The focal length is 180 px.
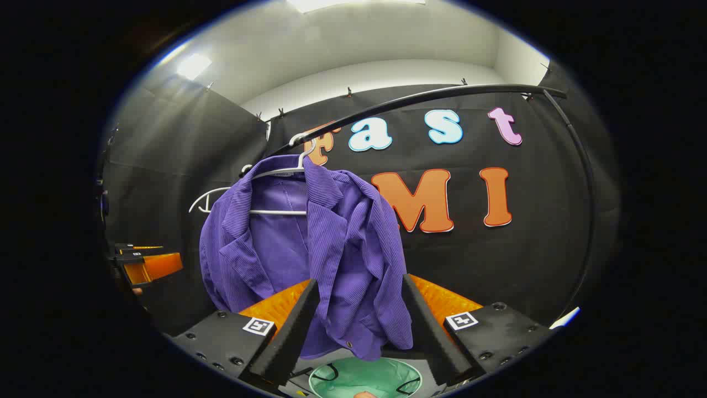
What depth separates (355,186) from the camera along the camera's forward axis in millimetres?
378

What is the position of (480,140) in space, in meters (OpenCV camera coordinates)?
(0.681, -0.385, 0.726)

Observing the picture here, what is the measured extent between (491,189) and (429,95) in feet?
2.372

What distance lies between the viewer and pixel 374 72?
1226 millimetres

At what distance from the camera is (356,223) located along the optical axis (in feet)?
1.133

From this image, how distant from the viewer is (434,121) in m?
0.827

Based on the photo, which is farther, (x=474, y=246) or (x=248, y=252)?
(x=474, y=246)

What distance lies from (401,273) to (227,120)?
132.9 cm

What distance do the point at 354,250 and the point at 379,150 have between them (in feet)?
2.268

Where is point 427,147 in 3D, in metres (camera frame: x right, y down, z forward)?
(0.370, -0.326, 0.817)

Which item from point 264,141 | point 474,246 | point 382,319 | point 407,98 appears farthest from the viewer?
point 264,141

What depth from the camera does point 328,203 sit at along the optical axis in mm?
347

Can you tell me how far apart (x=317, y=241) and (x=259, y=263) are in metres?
0.144

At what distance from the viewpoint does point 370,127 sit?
0.929 metres

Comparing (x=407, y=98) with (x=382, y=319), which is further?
(x=382, y=319)

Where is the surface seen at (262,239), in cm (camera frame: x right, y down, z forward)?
(-20.8, 9.1, 35.2)

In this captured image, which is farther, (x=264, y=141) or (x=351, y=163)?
(x=264, y=141)

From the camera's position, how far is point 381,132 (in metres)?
0.903

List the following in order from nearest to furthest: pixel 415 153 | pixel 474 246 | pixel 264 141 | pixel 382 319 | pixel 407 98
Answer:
pixel 407 98, pixel 382 319, pixel 474 246, pixel 415 153, pixel 264 141

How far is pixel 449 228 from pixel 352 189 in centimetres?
59.4

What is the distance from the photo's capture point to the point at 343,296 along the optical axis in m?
0.323

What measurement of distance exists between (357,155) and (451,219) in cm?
60.1

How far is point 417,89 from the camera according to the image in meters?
0.911
